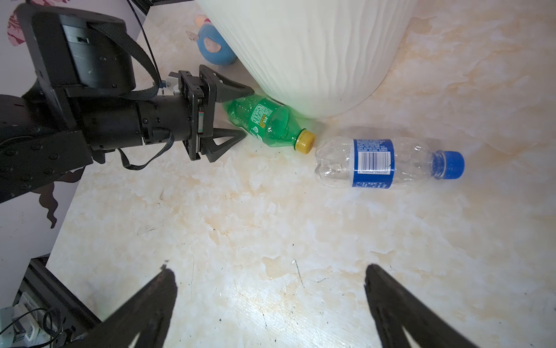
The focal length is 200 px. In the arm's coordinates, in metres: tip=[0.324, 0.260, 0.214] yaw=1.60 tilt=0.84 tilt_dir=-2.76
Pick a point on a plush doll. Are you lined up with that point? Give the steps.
Plush doll: at (217, 52)
Going straight down, the gripper lands at: (319, 247)
Gap right in the image ~ -0.149 m
Gap up in the image ~ 0.310 m
Image right, in the arm's axes = (cos(yaw), sin(yaw)) = (cos(1.60), sin(1.60)) = (-0.029, 1.000)
Image up, in the arm's axes = (-sin(yaw), cos(yaw)) = (-1.000, -0.029)
Move = gap right * image right + gap up * image up = -0.149 * (-0.029, 1.000) + 0.310 * (-1.000, -0.029) = (-0.306, -0.158) m
New position = tip + move = (0.324, 0.260) + (-0.306, -0.158) = (0.018, 0.102) m
Length of the move = sqrt((-0.306)**2 + (-0.158)**2) = 0.344 m
Lined up (within 0.02 m)? 0.344 >= 0.02, so no
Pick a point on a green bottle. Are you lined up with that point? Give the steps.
Green bottle: at (265, 117)
Going straight down, the gripper lands at: (319, 247)
Gap right in the image ~ -0.054 m
Gap up in the image ~ 0.164 m
Image right, in the arm's axes = (cos(yaw), sin(yaw)) = (cos(1.60), sin(1.60)) = (-0.029, 1.000)
Image up, in the arm's axes = (-sin(yaw), cos(yaw)) = (-1.000, -0.029)
Move = gap right * image right + gap up * image up = -0.054 * (-0.029, 1.000) + 0.164 * (-1.000, -0.029) = (-0.162, -0.059) m
New position = tip + move = (0.324, 0.260) + (-0.162, -0.059) = (0.162, 0.201) m
Length of the move = sqrt((-0.162)**2 + (-0.059)**2) = 0.172 m
Lined up (within 0.02 m)? 0.172 >= 0.02, so no
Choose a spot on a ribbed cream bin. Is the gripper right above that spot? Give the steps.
Ribbed cream bin: at (315, 50)
Going straight down, the gripper lands at: (319, 247)
Gap right in the image ~ 0.029 m (measured in the arm's xy plane; from this camera angle, the point appears left of the landing spot)
Gap up in the image ~ 0.163 m
Image right, in the arm's axes = (cos(yaw), sin(yaw)) = (cos(1.60), sin(1.60)) = (-0.029, 1.000)
Image up, in the arm's axes = (-sin(yaw), cos(yaw)) = (-1.000, -0.029)
Move = gap right * image right + gap up * image up = 0.029 * (-0.029, 1.000) + 0.163 * (-1.000, -0.029) = (-0.164, 0.024) m
New position = tip + move = (0.324, 0.260) + (-0.164, 0.024) = (0.160, 0.284) m
Length of the move = sqrt((-0.164)**2 + 0.024**2) = 0.166 m
Lined up (within 0.02 m)? 0.166 >= 0.02, so no
